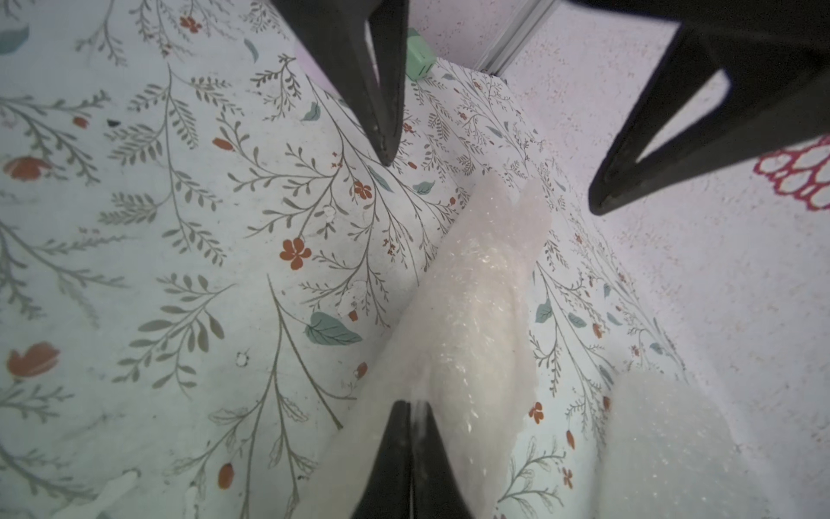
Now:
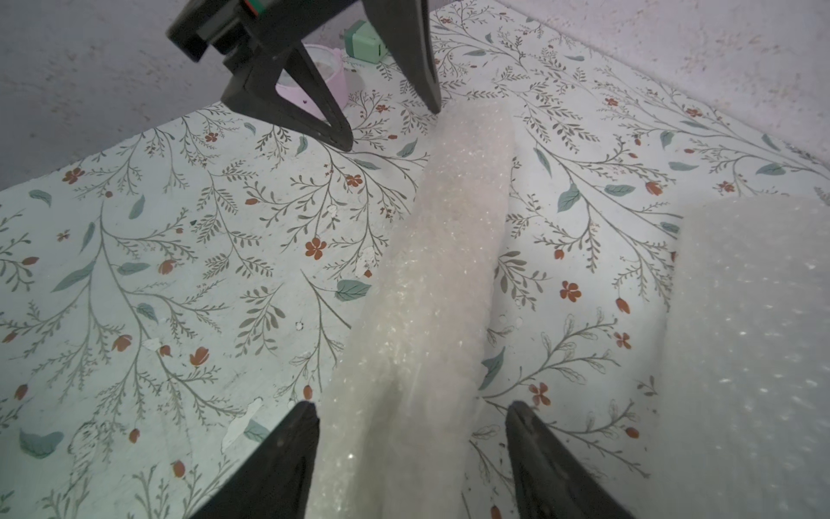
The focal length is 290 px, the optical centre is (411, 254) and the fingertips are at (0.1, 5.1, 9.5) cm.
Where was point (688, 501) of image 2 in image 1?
out of view
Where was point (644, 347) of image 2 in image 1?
[580, 488]
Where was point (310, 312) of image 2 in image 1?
[264, 343]
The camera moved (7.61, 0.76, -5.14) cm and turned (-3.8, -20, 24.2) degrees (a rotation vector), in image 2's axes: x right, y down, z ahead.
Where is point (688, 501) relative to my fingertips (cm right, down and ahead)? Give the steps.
Match in image 1: out of view, so can't triangulate
Estimated depth ≈ 13.4 cm
Right of the camera ≈ 12.8 cm
Down from the camera ≈ 10.7 cm
Offset = (right, down, depth) - fingertips = (12.8, 10.7, 13.4) - (0.1, 5.1, 9.5) = (12.7, 5.6, 3.9) cm
If I closed now, would that point be between the fingertips? no
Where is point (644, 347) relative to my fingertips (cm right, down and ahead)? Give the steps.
Match in image 1: (580, 488)
Lens distortion: small
With the camera's turn undone = (580, 488) rotated by (3.8, 20, -24.2) degrees = (867, 402)
Shift in x = 867 - 644 = 223 px
Pixels from centre = 867 - 411 = 456 px
Depth = (focal length × move right - pixels from centre × move ahead) / shift = (290 × 7.61 - 456 × (-5.14)) / 223 = (2206.9 - (-2343.84)) / 223 = 4550.74 / 223 = 20.4 cm
Right of the camera ≈ 16.4 cm
Down from the camera ≈ 6.1 cm
Offset = (right, down, depth) - fingertips = (16.4, 6.1, 20.4) - (0.1, 5.1, 9.5) = (16.3, 1.0, 10.9) cm
If I closed now, would that point be between the fingertips? no
